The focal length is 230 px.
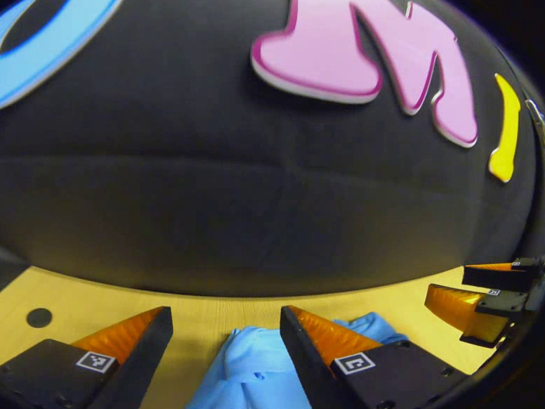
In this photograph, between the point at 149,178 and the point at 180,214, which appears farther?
the point at 180,214

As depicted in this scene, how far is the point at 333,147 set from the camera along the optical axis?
18.5 centimetres

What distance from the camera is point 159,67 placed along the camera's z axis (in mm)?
121

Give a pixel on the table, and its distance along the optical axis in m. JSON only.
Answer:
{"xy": [201, 314], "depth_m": 0.274}

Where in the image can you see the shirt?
[246,392]

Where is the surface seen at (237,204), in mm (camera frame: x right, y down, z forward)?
(-31, 0, 202)

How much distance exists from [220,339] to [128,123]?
29.6 cm

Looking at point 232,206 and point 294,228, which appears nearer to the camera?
point 232,206

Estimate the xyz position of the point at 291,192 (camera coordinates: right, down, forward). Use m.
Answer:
(0.018, -0.012, 0.204)

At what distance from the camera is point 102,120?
0.423 ft

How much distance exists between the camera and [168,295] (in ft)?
0.960

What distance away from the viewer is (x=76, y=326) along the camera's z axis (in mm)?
173

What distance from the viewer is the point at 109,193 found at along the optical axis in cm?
16.8

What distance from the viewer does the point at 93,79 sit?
107 mm

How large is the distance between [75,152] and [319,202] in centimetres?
23.6

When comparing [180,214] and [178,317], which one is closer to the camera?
[180,214]

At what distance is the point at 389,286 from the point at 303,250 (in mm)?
267

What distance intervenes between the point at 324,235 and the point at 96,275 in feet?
1.063

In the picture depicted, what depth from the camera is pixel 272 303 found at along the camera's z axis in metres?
0.320
